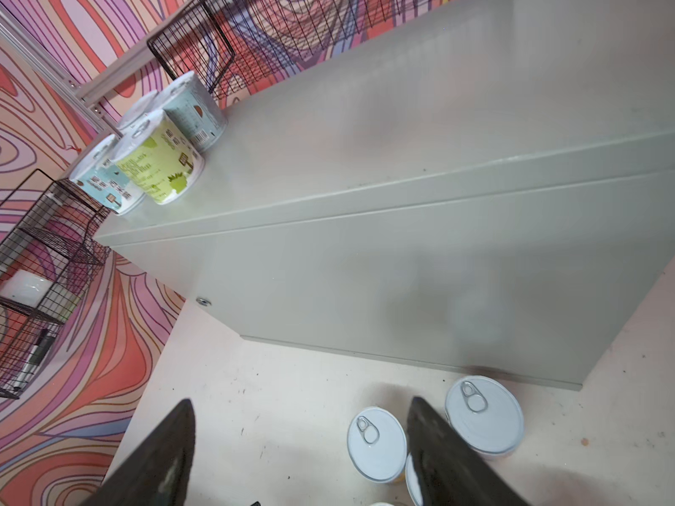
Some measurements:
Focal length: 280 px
(1) Should the hand be moved left or right to match up with the can at pixel x=153, y=155?
Solution: left
(2) How far ahead of your fingertips is the can at pixel x=153, y=155, counting only the way the gripper faces? Give it in cm.
Solution: around 23.4 centimeters
